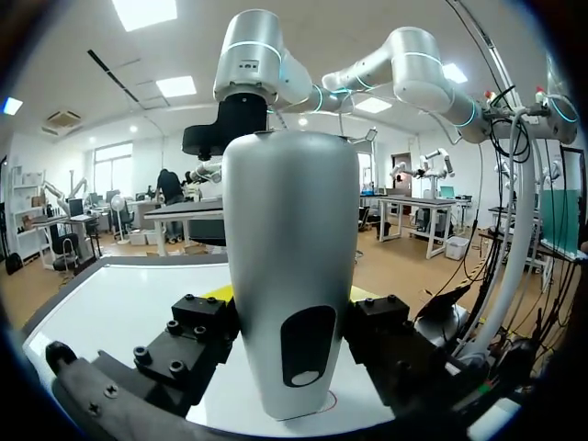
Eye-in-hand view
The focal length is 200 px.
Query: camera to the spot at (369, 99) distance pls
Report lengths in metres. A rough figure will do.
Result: About 3.1 meters
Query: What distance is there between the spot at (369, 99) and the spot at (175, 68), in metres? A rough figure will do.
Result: About 3.4 meters
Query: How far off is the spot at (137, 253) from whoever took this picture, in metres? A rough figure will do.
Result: About 2.4 meters
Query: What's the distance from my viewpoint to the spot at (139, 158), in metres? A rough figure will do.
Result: About 3.9 meters
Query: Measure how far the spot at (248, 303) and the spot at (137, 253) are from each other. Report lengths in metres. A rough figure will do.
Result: About 3.5 meters
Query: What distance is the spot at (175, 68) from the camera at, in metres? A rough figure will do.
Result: About 1.7 meters
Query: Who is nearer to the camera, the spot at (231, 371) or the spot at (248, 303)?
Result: The spot at (248, 303)
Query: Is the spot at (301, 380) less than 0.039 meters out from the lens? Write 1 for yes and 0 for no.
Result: 0
